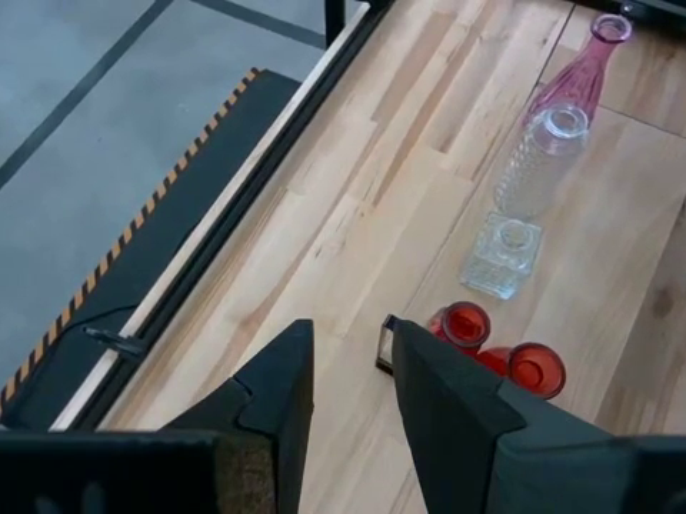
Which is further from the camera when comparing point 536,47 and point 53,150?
point 53,150

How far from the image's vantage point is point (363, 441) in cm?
47.1

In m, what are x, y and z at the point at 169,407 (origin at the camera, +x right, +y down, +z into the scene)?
(-0.188, 0.163, 0.487)

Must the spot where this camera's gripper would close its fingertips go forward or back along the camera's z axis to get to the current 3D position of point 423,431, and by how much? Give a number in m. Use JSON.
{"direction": "back", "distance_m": 0.023}

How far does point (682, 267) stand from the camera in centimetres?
53.7

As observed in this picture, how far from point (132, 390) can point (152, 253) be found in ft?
3.61

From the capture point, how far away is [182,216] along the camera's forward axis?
1561 mm

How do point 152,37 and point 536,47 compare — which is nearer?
point 536,47

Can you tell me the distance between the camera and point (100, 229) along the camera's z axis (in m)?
1.55

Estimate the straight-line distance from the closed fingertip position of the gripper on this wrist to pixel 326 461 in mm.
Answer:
401

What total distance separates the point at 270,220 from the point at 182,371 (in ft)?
0.68

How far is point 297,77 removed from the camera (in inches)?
70.89

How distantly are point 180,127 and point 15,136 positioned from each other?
67.0 cm

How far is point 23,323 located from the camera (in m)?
1.43

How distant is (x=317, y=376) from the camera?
0.50 meters

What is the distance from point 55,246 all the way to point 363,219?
140.1 centimetres

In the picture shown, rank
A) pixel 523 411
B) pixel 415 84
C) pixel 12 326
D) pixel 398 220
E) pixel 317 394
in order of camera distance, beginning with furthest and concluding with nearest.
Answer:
1. pixel 12 326
2. pixel 415 84
3. pixel 398 220
4. pixel 317 394
5. pixel 523 411

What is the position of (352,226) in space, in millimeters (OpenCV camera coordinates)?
(10, -37, 569)

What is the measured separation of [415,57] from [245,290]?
41.7cm

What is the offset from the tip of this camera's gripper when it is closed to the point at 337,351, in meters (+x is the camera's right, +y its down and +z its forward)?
(-0.010, 0.084, 0.398)

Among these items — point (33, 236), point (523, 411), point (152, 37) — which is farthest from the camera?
point (152, 37)

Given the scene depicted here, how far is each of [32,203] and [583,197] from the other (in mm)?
1768

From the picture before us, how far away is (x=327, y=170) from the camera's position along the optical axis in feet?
1.98

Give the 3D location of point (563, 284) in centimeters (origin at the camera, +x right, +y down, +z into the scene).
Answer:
(22.6, 2.9, 48.6)

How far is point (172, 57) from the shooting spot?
186.6 cm

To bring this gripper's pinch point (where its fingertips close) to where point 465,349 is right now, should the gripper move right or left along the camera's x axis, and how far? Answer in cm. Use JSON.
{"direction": "right", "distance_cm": 8.8}

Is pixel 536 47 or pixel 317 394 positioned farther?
pixel 536 47
